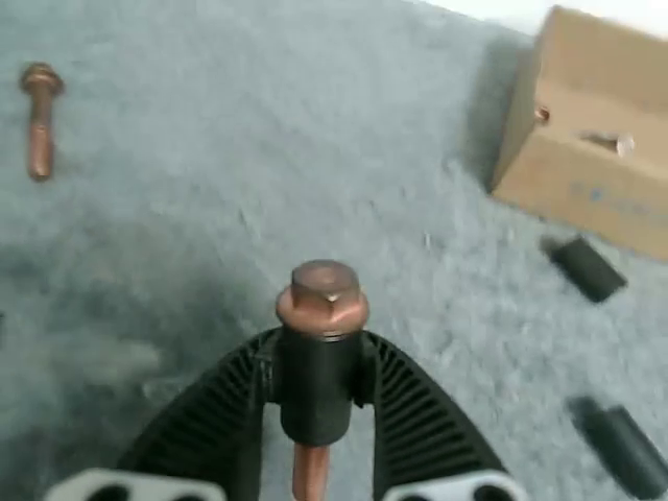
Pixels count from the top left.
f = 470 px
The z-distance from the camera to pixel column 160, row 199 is 23.3 centimeters.
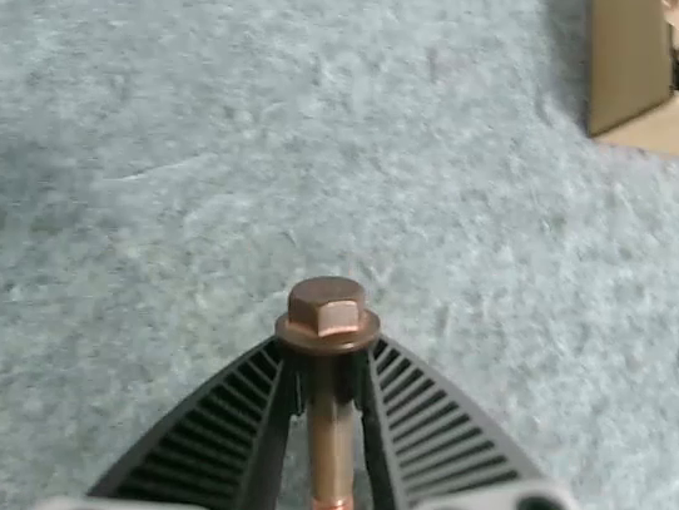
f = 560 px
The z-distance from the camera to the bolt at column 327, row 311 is 11.7 centimeters.
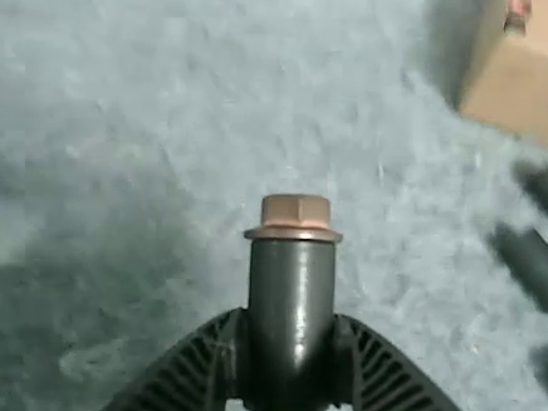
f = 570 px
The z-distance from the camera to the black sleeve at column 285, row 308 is 11.8 centimeters.
